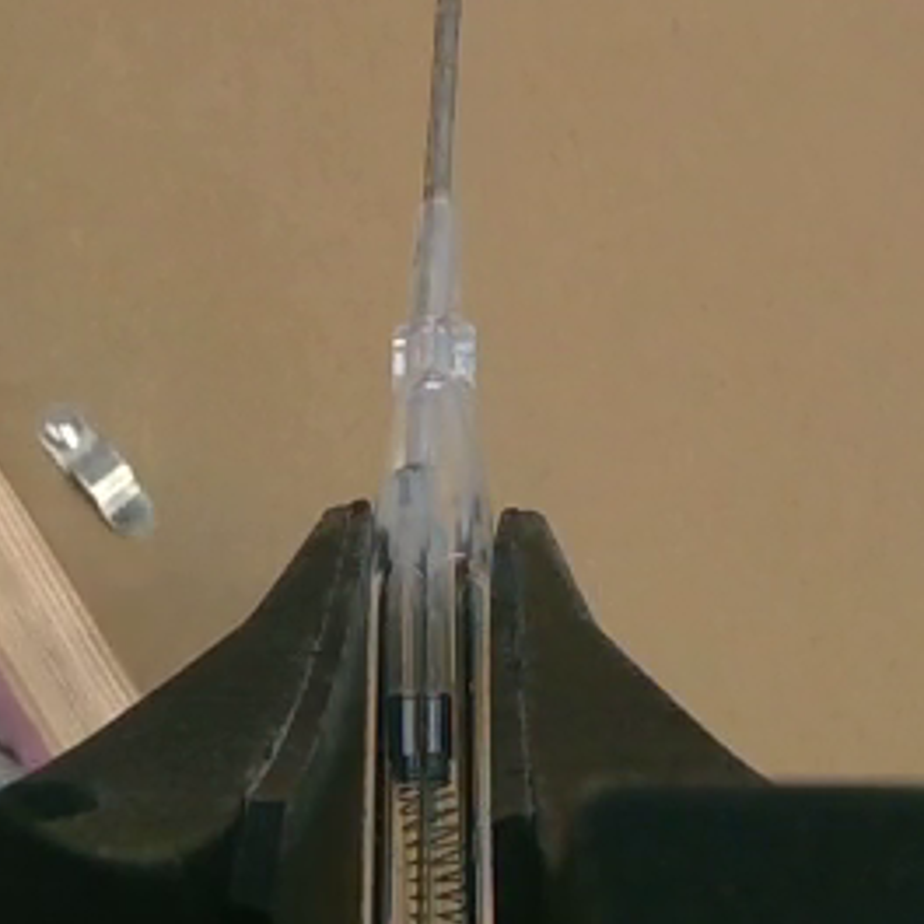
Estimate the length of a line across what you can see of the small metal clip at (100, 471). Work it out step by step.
True size: about 2.4 cm
Endpoints: (48, 413), (148, 525)
Size in the image = sqrt((148 - 48)^2 + (525 - 413)^2) = 150 px
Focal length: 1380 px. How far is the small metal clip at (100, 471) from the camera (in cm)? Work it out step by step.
Depth = focal length * true size / size in the image = 1380 * 2.4 / 150 = 22.1 cm
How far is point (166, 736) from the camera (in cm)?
8.6
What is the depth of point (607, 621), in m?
0.268
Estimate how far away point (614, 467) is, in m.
0.276
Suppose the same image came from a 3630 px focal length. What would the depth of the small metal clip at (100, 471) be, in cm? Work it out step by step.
Depth = focal length * true size / size in the image = 3630 * 2.4 / 150 = 58.1 cm
